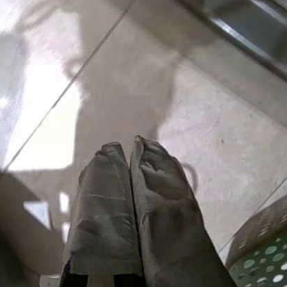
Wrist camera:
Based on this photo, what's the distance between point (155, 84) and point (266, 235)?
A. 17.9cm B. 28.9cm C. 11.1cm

B

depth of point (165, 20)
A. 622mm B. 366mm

A

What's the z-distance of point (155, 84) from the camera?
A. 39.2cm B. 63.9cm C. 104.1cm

B

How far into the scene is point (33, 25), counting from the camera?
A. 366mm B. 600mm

B

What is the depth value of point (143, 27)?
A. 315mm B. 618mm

B

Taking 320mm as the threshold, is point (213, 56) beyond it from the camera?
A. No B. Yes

B

